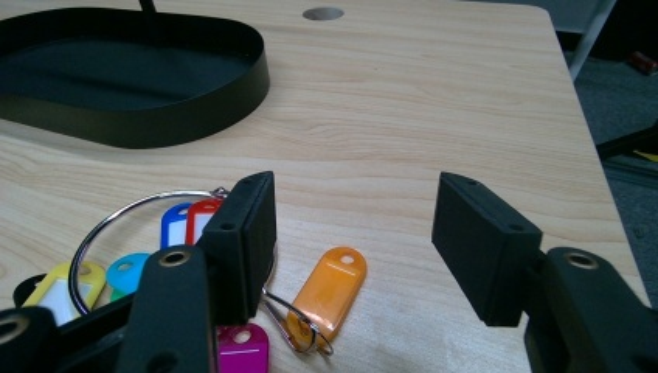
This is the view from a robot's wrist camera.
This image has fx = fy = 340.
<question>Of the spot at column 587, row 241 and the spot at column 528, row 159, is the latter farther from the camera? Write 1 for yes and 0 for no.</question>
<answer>1</answer>
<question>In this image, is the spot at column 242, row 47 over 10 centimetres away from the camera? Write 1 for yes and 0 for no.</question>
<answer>1</answer>
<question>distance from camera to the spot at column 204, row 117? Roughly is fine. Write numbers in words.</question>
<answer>twenty-two centimetres</answer>
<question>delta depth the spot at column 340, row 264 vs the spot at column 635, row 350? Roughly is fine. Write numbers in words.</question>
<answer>ten centimetres</answer>
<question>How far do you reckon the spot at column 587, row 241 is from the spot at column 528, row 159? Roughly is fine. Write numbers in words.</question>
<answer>six centimetres</answer>
